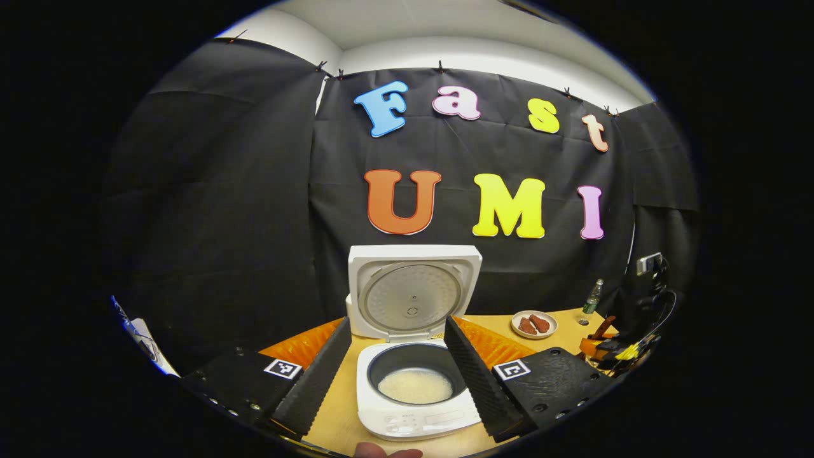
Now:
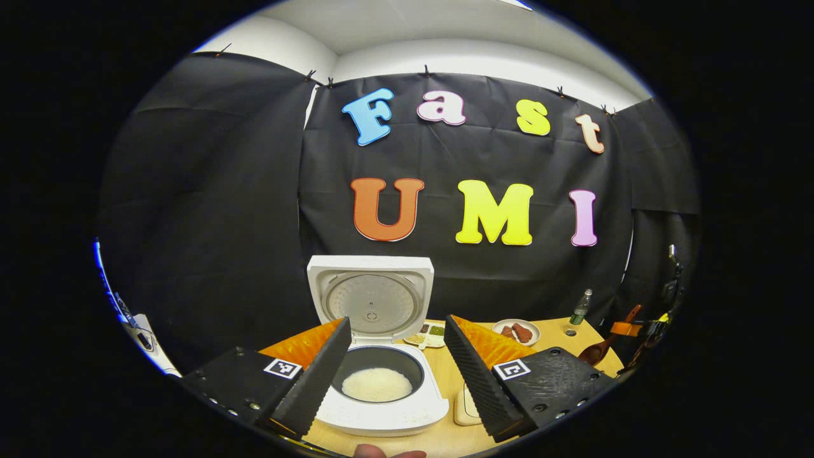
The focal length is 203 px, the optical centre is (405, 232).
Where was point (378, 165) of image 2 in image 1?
[393, 157]
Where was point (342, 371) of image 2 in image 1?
[378, 372]
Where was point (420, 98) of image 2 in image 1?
[435, 93]
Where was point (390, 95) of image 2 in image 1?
[405, 88]
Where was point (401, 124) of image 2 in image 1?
[416, 117]
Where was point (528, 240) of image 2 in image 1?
[541, 233]
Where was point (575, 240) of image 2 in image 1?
[584, 234]
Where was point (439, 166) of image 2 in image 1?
[455, 159]
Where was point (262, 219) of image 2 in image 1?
[270, 212]
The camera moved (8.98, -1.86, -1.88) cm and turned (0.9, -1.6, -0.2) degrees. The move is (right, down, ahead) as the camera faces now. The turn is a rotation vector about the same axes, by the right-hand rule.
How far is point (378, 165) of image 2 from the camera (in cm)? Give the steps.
Match in image 1: (393, 157)
Lens distortion: too large to triangulate
Estimated depth ~ 82.1 cm
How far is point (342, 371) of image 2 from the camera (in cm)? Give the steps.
Match in image 1: (378, 372)
Lens distortion: too large to triangulate
Estimated depth ~ 32.4 cm
